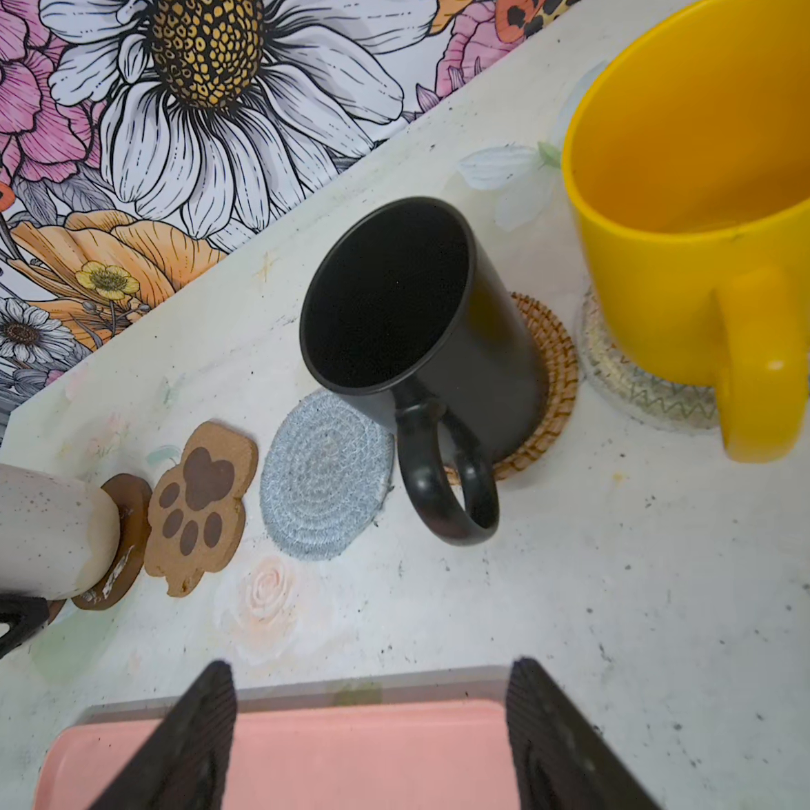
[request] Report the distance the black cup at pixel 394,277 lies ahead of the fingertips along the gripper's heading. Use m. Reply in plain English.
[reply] The gripper's remaining advance to be level with the black cup at pixel 394,277 is 0.161 meters.
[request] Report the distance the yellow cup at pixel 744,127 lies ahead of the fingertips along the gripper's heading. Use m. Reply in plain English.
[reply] The gripper's remaining advance to be level with the yellow cup at pixel 744,127 is 0.123 meters.
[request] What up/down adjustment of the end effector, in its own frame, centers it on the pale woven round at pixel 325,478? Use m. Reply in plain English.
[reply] For the arm to point straight at the pale woven round at pixel 325,478, its up/down shift in gripper coordinates is 0.075 meters down.
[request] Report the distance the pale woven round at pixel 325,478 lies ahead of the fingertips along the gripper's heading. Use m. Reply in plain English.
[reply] The gripper's remaining advance to be level with the pale woven round at pixel 325,478 is 0.185 meters.
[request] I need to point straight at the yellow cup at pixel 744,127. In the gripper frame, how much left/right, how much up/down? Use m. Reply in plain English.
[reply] The alignment correction needed for the yellow cup at pixel 744,127 in the gripper's own frame is 0.132 meters to the right and 0.100 meters up.
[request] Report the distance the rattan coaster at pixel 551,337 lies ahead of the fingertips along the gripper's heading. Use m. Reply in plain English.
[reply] The gripper's remaining advance to be level with the rattan coaster at pixel 551,337 is 0.169 meters.
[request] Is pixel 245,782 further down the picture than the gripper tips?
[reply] Yes.
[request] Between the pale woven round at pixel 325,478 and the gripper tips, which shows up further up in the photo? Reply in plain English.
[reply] In the photo, the pale woven round at pixel 325,478 appears further up.
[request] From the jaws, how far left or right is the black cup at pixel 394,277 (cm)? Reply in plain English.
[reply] For the fingers to line up with the black cup at pixel 394,277, the hand should shift 1.4 centimeters to the right.
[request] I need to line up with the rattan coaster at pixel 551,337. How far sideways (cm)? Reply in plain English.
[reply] In the left-right direction, the rattan coaster at pixel 551,337 is displaced from the claw by 9.6 centimeters to the right.
